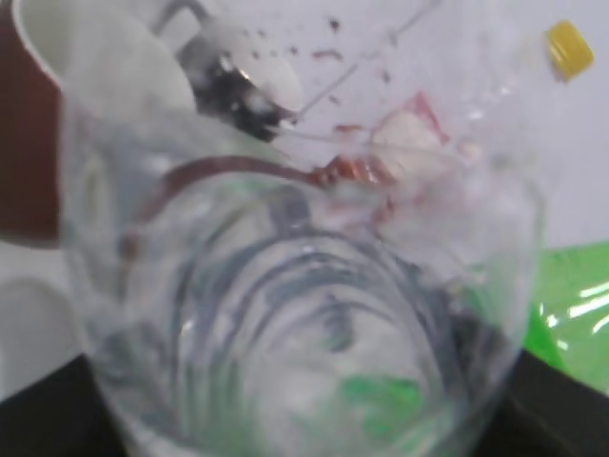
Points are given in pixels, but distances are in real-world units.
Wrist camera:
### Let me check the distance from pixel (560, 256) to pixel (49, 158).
18.5 cm

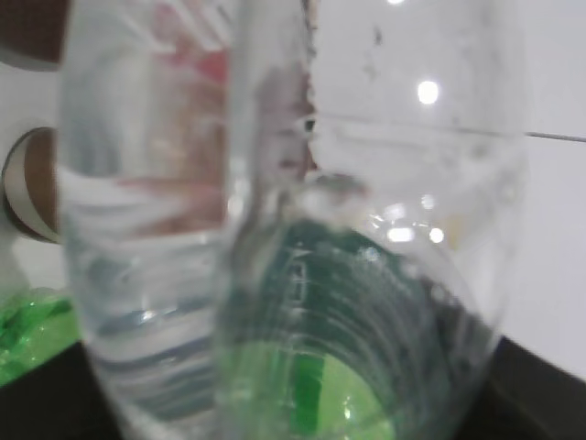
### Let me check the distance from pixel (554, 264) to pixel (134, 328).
44.3 cm

